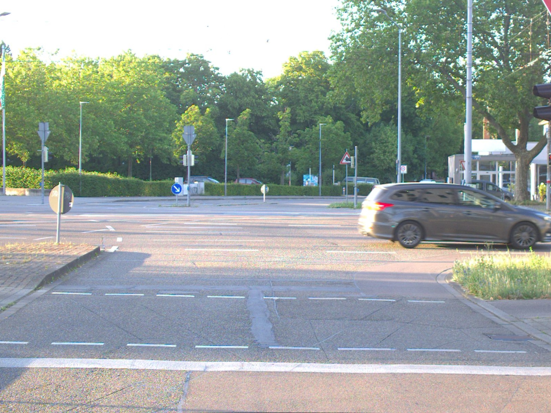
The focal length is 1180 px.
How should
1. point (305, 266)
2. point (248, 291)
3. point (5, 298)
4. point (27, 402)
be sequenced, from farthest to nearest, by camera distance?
point (305, 266)
point (248, 291)
point (5, 298)
point (27, 402)

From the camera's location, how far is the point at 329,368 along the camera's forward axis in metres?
10.3

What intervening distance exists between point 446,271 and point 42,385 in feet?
43.1

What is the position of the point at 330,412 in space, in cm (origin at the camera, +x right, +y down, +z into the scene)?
(39, 144, 833)

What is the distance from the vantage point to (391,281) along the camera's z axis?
19103 mm

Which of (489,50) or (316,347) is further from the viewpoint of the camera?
(489,50)

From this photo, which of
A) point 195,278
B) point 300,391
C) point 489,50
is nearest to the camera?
point 300,391

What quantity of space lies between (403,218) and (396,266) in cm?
467

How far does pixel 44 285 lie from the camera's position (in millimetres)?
16454

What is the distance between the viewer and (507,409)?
8488 mm

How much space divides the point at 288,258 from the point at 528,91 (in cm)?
4212

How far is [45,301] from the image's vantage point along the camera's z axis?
14860 millimetres

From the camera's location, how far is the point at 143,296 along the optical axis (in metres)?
15.9

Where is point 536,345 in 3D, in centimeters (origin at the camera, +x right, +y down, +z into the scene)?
(273, 145, 1235)

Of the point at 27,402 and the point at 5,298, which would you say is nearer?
the point at 27,402

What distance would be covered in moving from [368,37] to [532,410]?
205ft

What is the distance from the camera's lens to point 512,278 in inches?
697

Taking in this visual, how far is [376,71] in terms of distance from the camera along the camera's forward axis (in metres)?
68.1

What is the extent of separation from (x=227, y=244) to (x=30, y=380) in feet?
56.5

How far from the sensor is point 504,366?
1066 cm

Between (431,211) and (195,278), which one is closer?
(195,278)

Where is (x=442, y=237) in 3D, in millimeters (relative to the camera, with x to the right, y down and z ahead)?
(3773, 695, 26658)

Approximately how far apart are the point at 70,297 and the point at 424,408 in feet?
25.5
